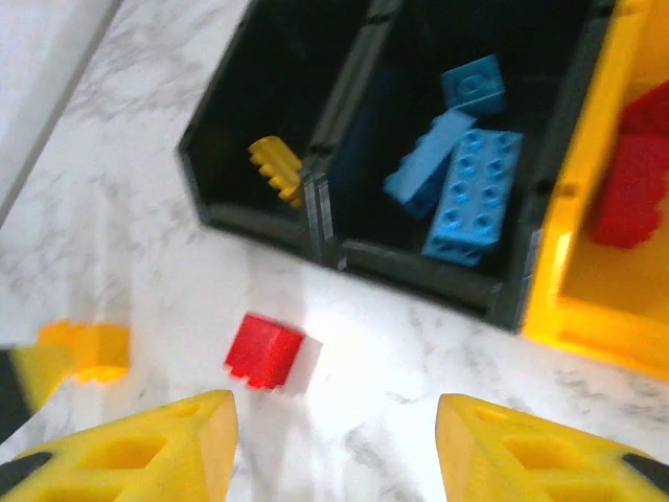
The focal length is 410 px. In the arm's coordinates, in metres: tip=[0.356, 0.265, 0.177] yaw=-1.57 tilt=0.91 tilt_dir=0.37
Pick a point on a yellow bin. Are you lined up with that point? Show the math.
Yellow bin: at (625, 282)
Where the gripper would land if it went straight down: (461, 422)
Error right in the image ~ 0.092 m
Error up in the image ~ 0.066 m
Image right, in the arm's axes = (cos(yaw), sin(yaw)) = (cos(-1.57), sin(-1.57)) = (0.001, -1.000)
Image up, in the arm's axes = (-sin(yaw), cos(yaw)) = (1.000, 0.001)
Move = error right * image right + error up * image up = 0.092 * (0.001, -1.000) + 0.066 * (1.000, 0.001) = (0.066, -0.092) m
Goal = tip + move = (0.356, 0.265) + (0.066, -0.092) = (0.422, 0.173) m
Length of the move = sqrt(0.066**2 + (-0.092)**2) = 0.113 m
Lined up (within 0.02 m)? 0.113 >= 0.02, so no
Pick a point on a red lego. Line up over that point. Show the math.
Red lego: at (263, 350)
Where the gripper would land if it went straight down: (461, 422)
Error right in the image ~ -0.112 m
Error up in the image ~ 0.043 m
Image right, in the arm's axes = (cos(yaw), sin(yaw)) = (cos(-1.57), sin(-1.57)) = (0.001, -1.000)
Image up, in the arm's axes = (-sin(yaw), cos(yaw)) = (1.000, 0.001)
Move = error right * image right + error up * image up = -0.112 * (0.001, -1.000) + 0.043 * (1.000, 0.001) = (0.043, 0.112) m
Goal = tip + move = (0.356, 0.265) + (0.043, 0.112) = (0.399, 0.377) m
Length of the move = sqrt(0.043**2 + 0.112**2) = 0.120 m
Lined up before moving (within 0.02 m)? 0.120 >= 0.02, so no
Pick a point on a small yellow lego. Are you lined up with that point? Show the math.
Small yellow lego: at (279, 164)
Where the gripper would land if it went straight down: (461, 422)
Error right in the image ~ -0.103 m
Error up in the image ~ 0.176 m
Image right, in the arm's axes = (cos(yaw), sin(yaw)) = (cos(-1.57), sin(-1.57)) = (0.001, -1.000)
Image up, in the arm's axes = (-sin(yaw), cos(yaw)) = (1.000, 0.001)
Move = error right * image right + error up * image up = -0.103 * (0.001, -1.000) + 0.176 * (1.000, 0.001) = (0.176, 0.103) m
Goal = tip + move = (0.356, 0.265) + (0.176, 0.103) = (0.532, 0.368) m
Length of the move = sqrt(0.176**2 + 0.103**2) = 0.204 m
Lined up (within 0.02 m)? 0.204 >= 0.02, so no
